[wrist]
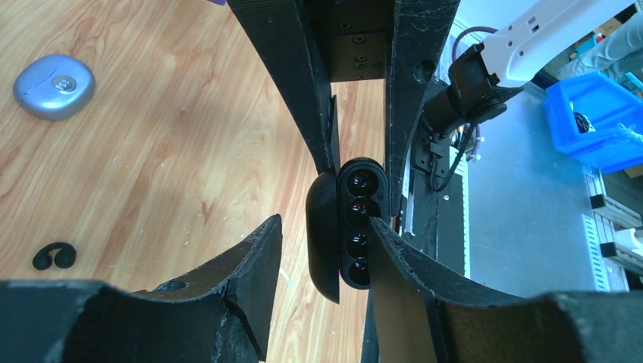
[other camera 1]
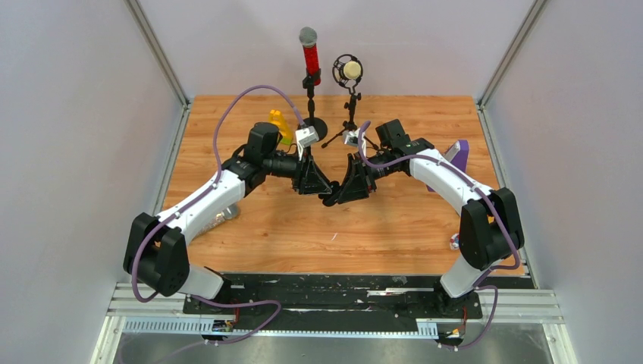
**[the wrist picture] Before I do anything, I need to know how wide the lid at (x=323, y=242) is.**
0.5 inches

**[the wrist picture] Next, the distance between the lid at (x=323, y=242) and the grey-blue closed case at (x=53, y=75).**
11.8 inches

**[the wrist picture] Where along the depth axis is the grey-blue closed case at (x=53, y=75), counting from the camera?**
11.1 inches

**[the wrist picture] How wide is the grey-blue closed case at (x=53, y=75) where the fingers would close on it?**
2.4 inches

